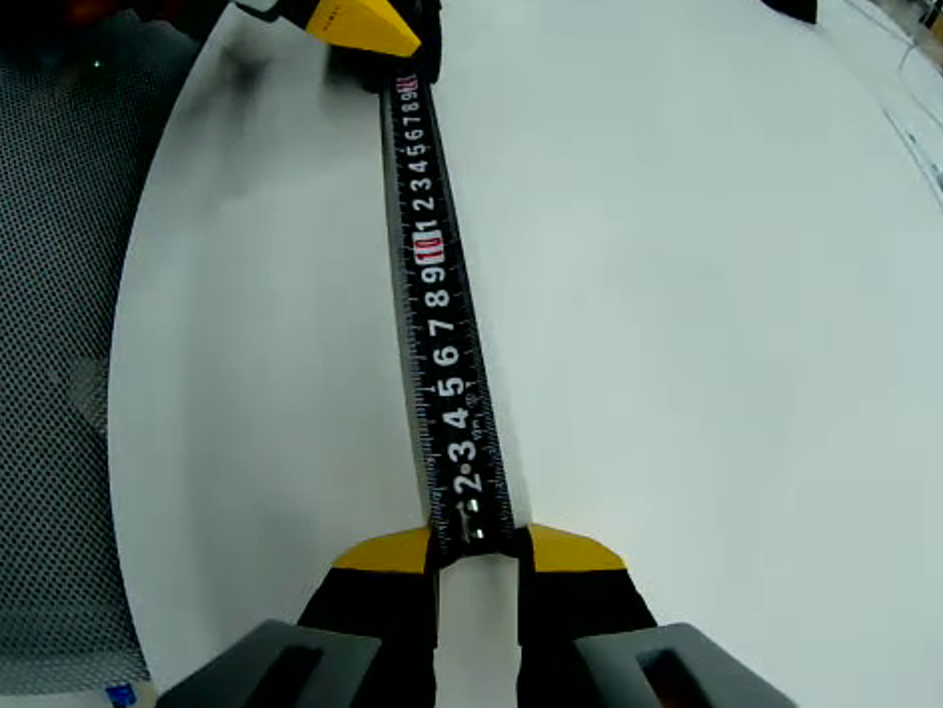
**Question:** Give me the width of the black tape measure, please.
**Answer:** approx. 2.3 cm

**Question:** How far into the scene is the black tape measure, counting from the camera?
**Answer:** approx. 11.7 cm

